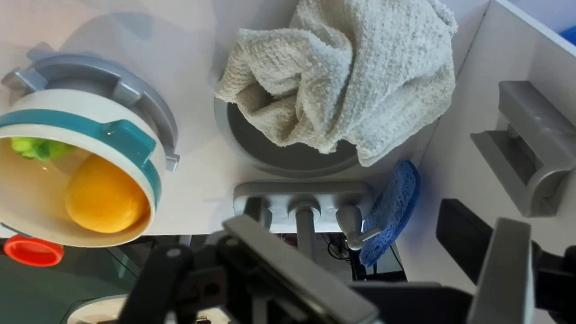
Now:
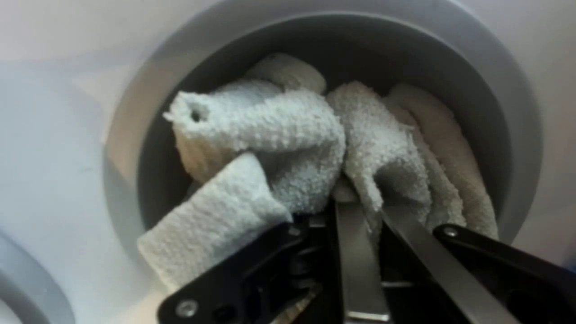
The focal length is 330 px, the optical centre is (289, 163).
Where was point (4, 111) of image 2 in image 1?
[187, 45]
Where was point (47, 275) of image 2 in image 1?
[174, 118]
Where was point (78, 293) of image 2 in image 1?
[184, 129]
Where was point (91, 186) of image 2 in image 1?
[210, 82]
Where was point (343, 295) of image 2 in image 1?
on the gripper
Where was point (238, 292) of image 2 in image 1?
on the gripper
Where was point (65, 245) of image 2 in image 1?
[187, 106]
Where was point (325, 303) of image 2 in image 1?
on the gripper
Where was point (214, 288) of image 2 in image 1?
on the gripper
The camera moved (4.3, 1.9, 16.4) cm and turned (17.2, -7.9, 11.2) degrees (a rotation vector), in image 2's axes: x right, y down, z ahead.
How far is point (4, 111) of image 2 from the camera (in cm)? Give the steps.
In image 1: (187, 45)
Lens distortion: small
Corrected for the turn = (187, 45) rotated by (-17.2, 7.9, -11.2) degrees = (229, 166)
Shift in x = 229 - 4 = 225 px
Pixels from centre = 229 - 289 = -60 px
Depth = (focal length × move right - pixels from centre × move ahead) / shift = (330 × 4.3 - (-60) × 16.4) / 225 = (1419 - (-984)) / 225 = 2403 / 225 = 10.7 cm
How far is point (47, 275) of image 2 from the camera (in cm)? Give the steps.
In image 1: (174, 118)
Lens distortion: small
Corrected for the turn = (174, 118) rotated by (-17.2, 7.9, -11.2) degrees = (225, 236)
Shift in x = 225 - 47 = 178 px
Pixels from centre = 225 - 289 = -64 px
Depth = (focal length × move right - pixels from centre × move ahead) / shift = (330 × 4.3 - (-64) × 16.4) / 178 = (1419 - (-1049.6)) / 178 = 2468.6 / 178 = 13.9 cm
